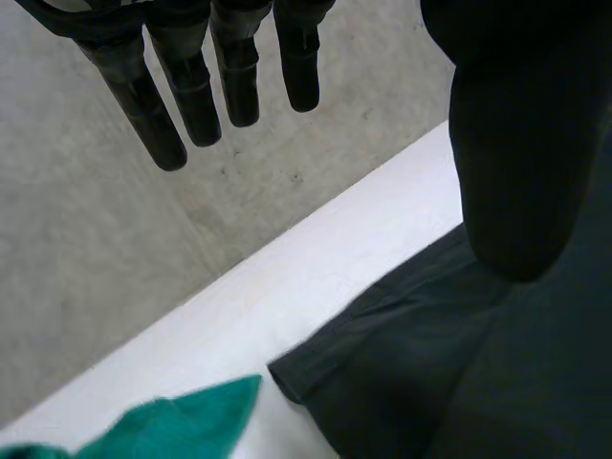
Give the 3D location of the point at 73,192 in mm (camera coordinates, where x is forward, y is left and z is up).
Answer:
(533, 335, 57)

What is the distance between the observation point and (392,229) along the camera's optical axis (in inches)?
19.05

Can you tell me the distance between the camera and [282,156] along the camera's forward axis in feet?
2.235

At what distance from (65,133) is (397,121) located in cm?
60.7

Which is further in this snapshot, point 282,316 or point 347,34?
point 347,34

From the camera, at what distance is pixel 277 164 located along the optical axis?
2.227ft

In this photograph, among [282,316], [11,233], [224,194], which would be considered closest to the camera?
[282,316]

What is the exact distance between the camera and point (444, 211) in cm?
46.2

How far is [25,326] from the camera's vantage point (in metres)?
0.522

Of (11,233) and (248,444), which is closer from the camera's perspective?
(248,444)

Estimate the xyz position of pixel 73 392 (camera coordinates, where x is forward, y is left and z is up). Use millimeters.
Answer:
(516, 325, -222)

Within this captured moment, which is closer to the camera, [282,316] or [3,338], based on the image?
[282,316]

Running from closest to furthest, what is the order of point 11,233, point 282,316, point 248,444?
point 248,444 < point 282,316 < point 11,233

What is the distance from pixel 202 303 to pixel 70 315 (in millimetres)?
189

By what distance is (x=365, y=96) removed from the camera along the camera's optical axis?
2.477 ft

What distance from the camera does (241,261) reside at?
0.664 metres

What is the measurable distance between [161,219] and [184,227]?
38mm

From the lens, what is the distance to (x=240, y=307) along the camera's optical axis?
0.499 m

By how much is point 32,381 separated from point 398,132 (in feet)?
2.546

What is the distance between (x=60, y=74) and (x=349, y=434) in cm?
57.5

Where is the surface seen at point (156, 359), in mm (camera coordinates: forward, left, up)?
(483, 195, -164)

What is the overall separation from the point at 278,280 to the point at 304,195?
0.241 meters

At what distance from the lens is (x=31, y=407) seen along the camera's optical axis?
533 millimetres
